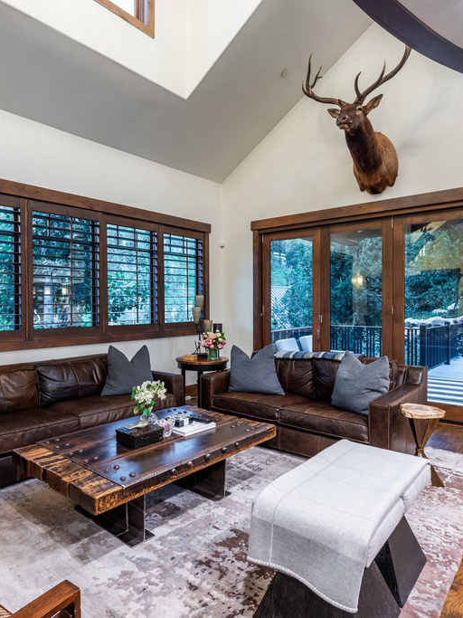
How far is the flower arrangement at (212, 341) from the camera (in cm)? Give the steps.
Endpoints: (198, 341), (226, 340)
Actual size ≈ 32.7 cm
Size in the image = sqrt((226 - 198)^2 + (341 - 340)^2) = 28 px
Focal length ≈ 400 px
Depth = focal length * actual size / size in the image = 400 * 32.7 / 28 = 467.1 cm
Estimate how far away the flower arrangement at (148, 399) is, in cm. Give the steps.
Endpoints: (148, 380), (148, 417)
Actual size ≈ 24.2 cm
Size in the image = 417 - 380 = 37 px
Depth = focal length * actual size / size in the image = 400 * 24.2 / 37 = 261.6 cm
